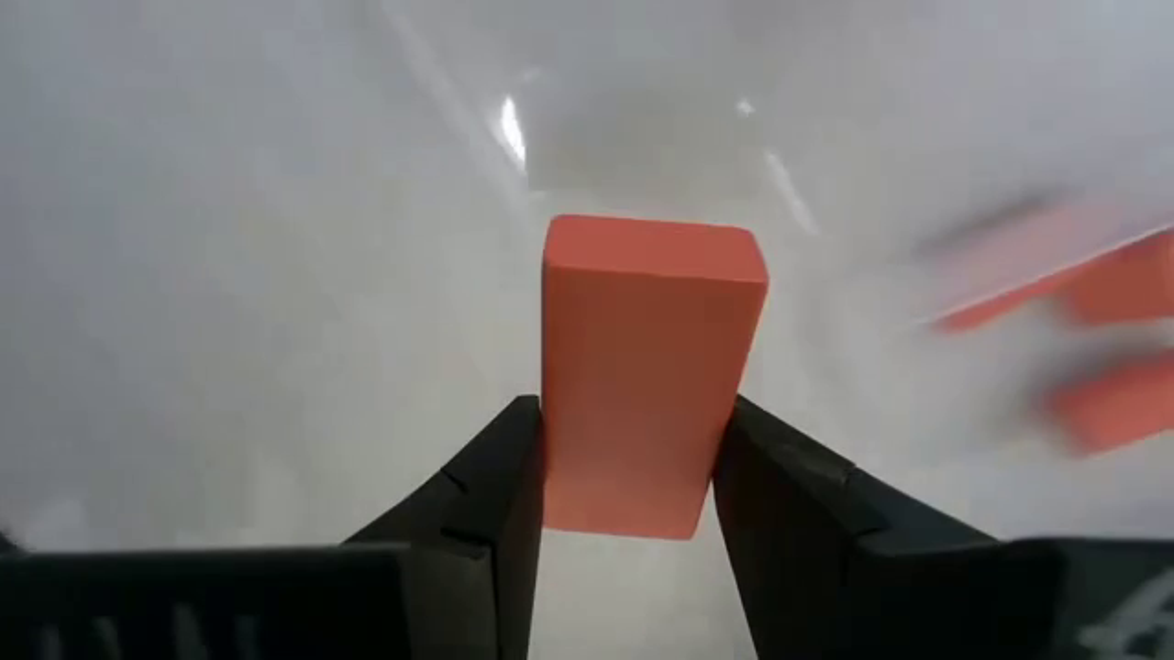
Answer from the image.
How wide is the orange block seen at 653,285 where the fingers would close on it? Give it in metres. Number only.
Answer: 0.028
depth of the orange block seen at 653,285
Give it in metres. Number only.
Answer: 0.079
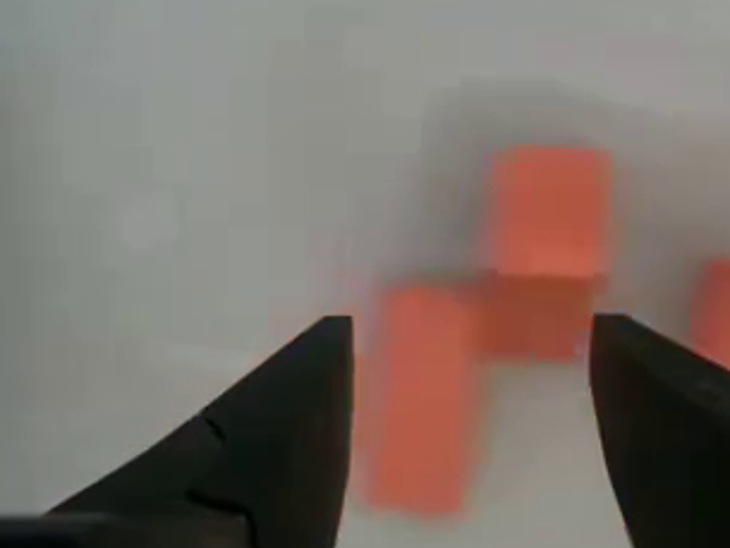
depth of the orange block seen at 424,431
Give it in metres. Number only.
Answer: 0.211
